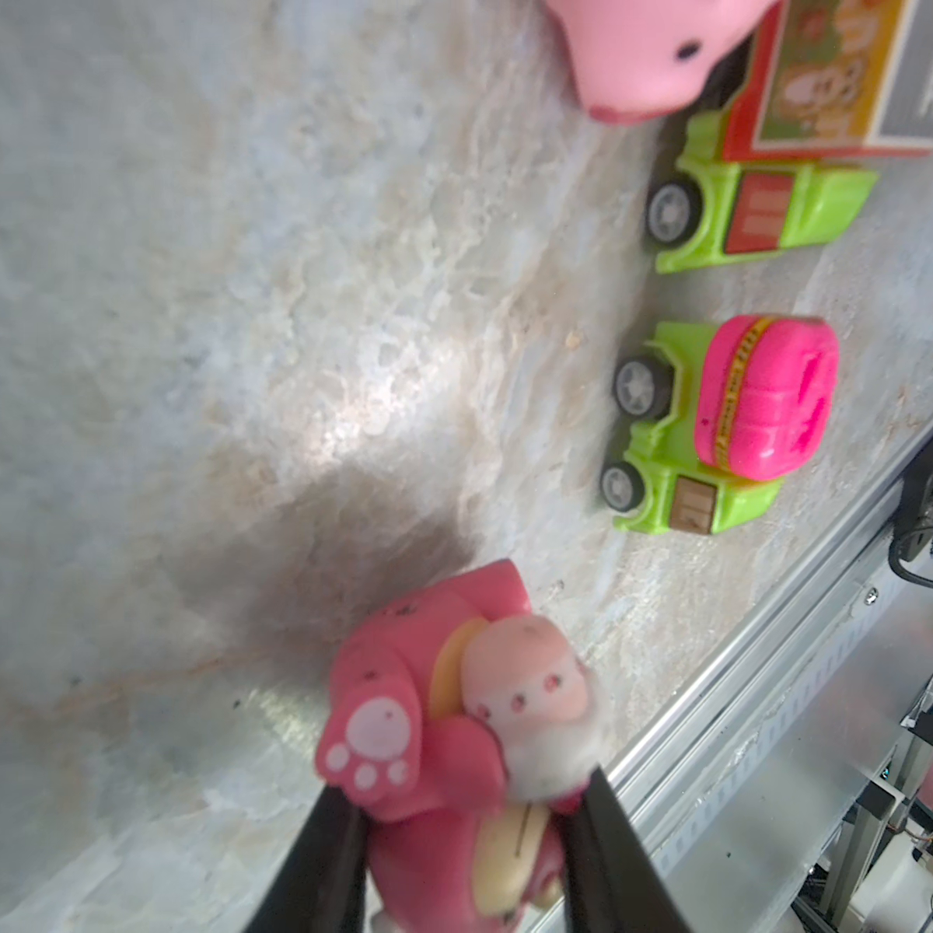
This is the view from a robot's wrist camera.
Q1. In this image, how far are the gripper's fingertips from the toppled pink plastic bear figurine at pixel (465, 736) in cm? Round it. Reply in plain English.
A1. From the fingertips, the distance to the toppled pink plastic bear figurine at pixel (465, 736) comes to 3 centimetres.

